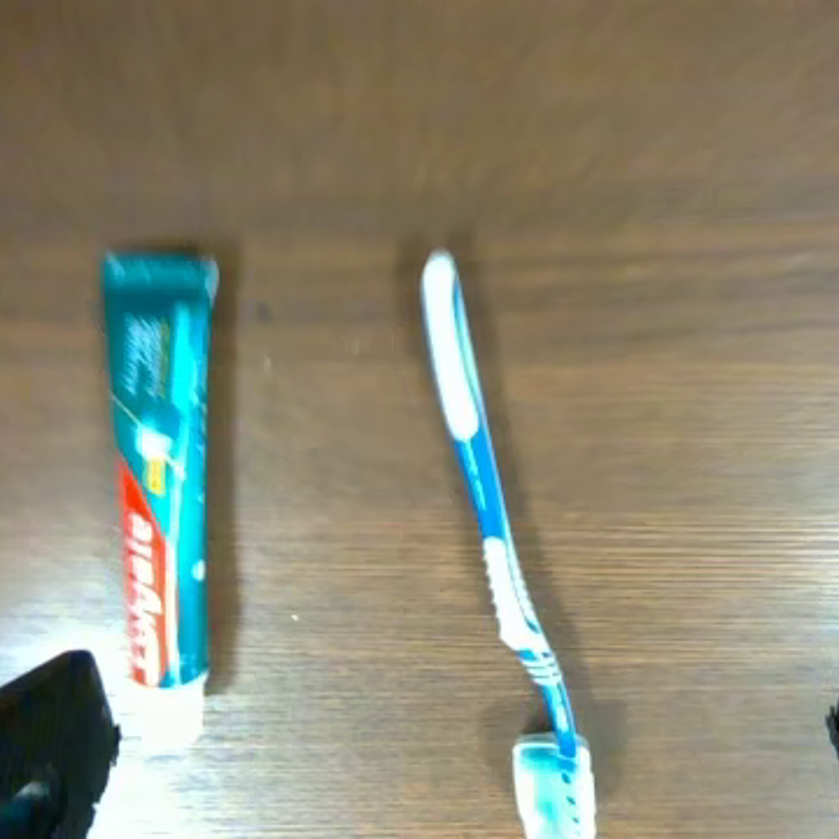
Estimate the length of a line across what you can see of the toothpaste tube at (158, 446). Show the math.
True size: about 14.5 cm
Edge pixels: (158, 255), (158, 744)
Size in pixels = 744 - 255 = 489 px
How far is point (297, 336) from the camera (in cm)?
21.2
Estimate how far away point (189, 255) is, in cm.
20.7
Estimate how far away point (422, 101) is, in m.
0.20
